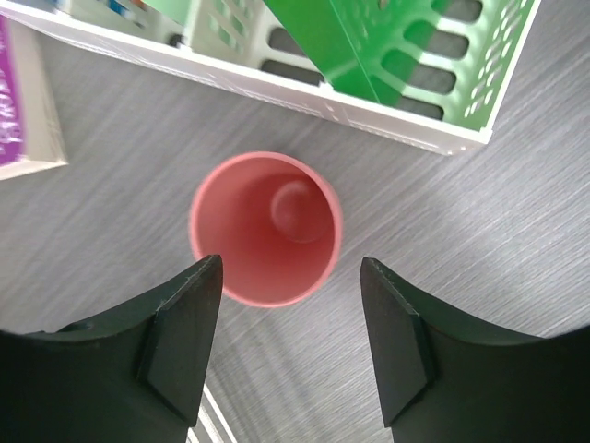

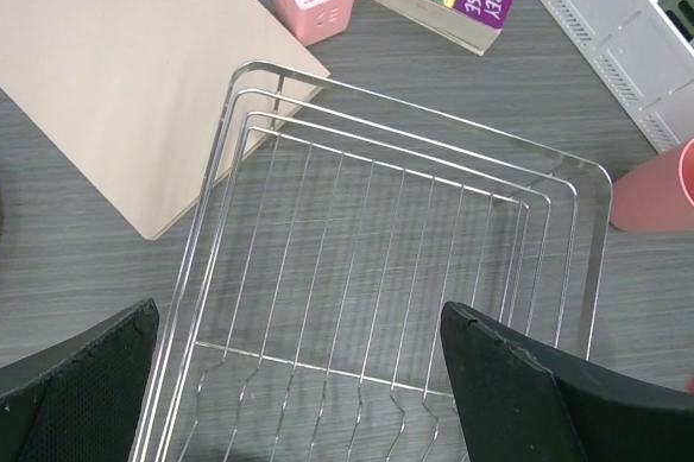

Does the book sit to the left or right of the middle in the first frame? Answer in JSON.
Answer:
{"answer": "left"}
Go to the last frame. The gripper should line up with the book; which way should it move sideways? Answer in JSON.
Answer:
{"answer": "right"}
